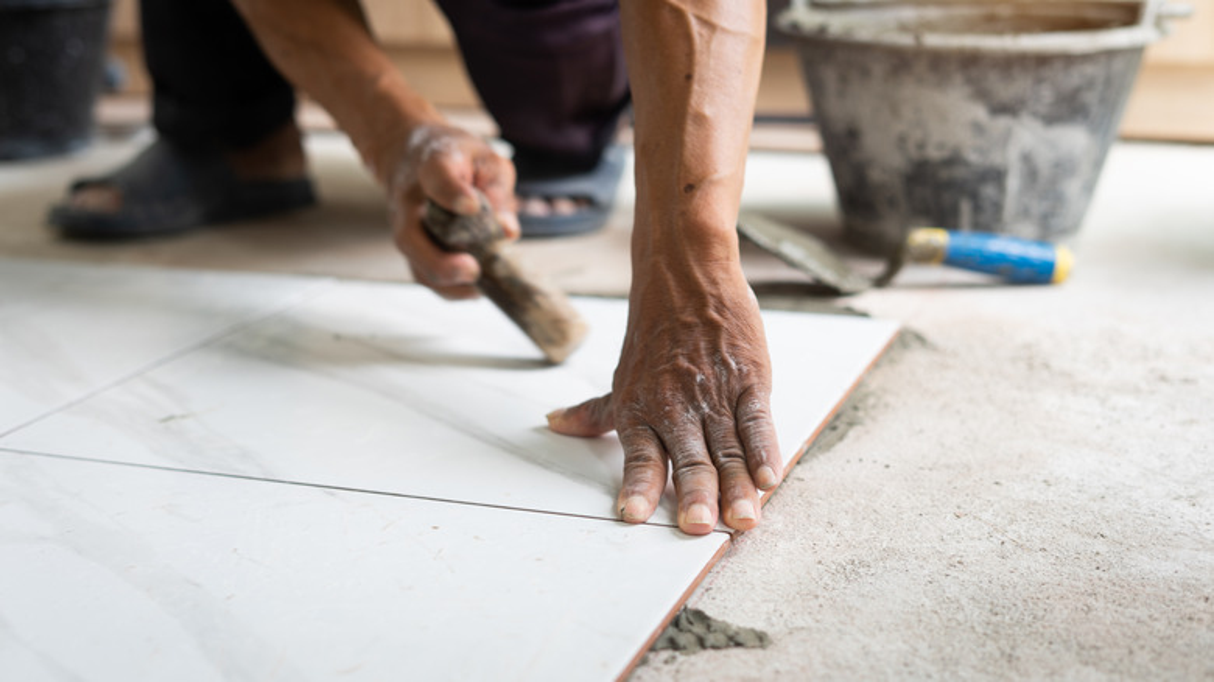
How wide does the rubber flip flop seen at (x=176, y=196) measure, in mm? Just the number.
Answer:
81
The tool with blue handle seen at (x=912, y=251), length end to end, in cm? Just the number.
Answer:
26.1
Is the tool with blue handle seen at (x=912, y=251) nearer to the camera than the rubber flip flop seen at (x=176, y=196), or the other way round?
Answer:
tool with blue handle
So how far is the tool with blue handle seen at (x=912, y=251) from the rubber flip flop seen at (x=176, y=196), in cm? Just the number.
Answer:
67.5
